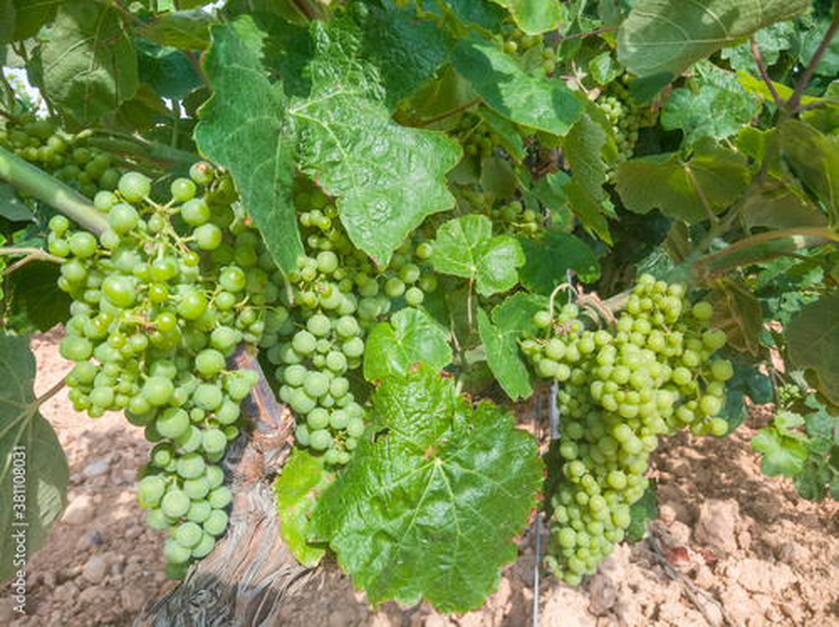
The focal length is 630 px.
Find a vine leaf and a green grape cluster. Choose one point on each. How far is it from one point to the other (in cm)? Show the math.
Vine leaf: at (252, 134), depth ≈ 24.7 cm
Green grape cluster: at (170, 337), depth ≈ 25.6 cm
Gap in the image plane ≈ 8.8 cm
Depth gap = 25.6 - 24.7 = 0.9 cm
Straight-line distance = sqrt(gap in the image plane^2 + depth gap^2) = sqrt(8.8^2 + 0.9^2) = 8.8 cm
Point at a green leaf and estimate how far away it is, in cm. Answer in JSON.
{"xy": [432, 497], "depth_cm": 33.8}
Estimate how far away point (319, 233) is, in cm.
30.1
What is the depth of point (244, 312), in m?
0.286
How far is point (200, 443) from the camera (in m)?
0.299
